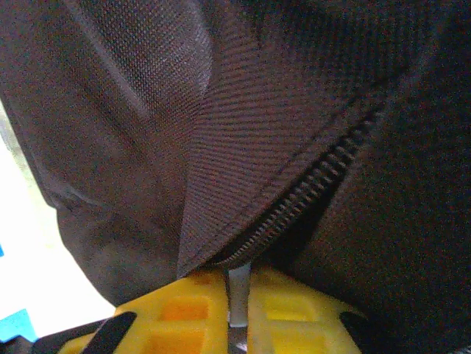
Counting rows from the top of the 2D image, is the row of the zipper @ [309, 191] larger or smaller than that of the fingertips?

Smaller

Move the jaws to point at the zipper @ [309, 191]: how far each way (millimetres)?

Right by 13 millimeters, up by 45 millimeters

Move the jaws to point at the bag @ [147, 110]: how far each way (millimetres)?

Left by 33 millimeters, up by 47 millimeters

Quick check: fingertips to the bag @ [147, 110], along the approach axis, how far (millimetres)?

35 millimeters

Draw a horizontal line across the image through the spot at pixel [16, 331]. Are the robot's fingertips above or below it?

Above

